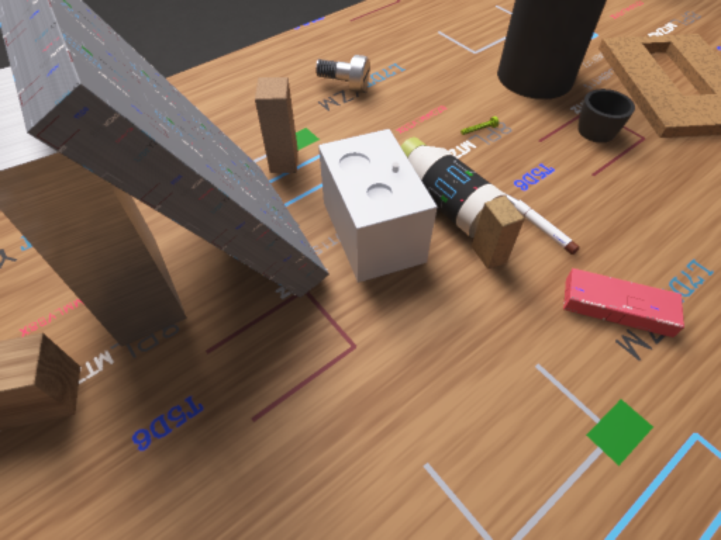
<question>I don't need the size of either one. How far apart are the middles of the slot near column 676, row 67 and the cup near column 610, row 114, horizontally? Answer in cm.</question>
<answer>15.0</answer>
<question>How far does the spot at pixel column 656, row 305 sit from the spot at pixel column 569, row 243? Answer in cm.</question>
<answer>8.1</answer>
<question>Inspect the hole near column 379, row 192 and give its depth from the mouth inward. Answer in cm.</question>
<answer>0.5</answer>
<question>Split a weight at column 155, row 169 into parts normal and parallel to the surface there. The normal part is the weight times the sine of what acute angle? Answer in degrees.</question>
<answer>0</answer>
